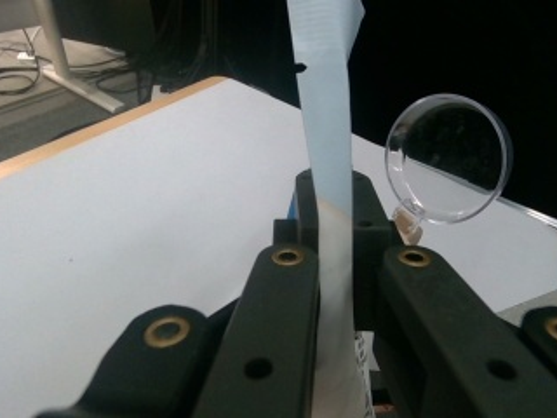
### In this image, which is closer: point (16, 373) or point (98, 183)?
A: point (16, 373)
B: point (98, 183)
A: point (16, 373)

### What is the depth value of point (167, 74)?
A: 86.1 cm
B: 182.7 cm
B: 182.7 cm

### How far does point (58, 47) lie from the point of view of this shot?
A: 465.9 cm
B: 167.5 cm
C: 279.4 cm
B: 167.5 cm

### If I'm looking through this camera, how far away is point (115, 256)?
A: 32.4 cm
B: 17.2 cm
A: 32.4 cm

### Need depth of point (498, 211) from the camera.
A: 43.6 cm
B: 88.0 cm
A: 43.6 cm

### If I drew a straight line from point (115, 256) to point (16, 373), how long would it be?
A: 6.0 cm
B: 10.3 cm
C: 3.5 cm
B: 10.3 cm

